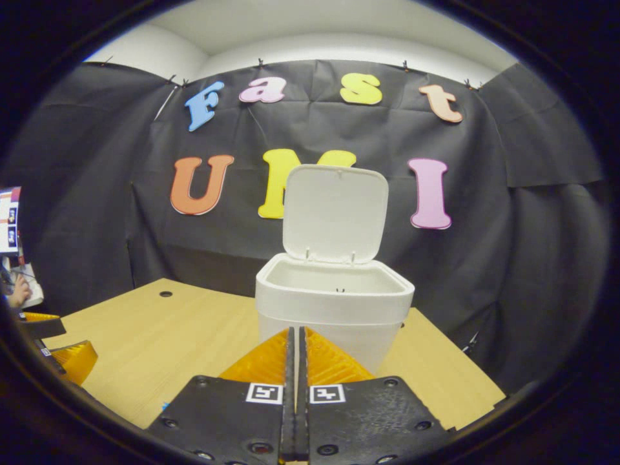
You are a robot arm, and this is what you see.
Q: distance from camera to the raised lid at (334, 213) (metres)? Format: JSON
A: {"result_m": 0.381}
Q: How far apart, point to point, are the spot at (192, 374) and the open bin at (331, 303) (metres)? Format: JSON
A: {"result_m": 0.379}
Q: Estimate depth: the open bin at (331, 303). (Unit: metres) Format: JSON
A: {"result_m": 0.205}
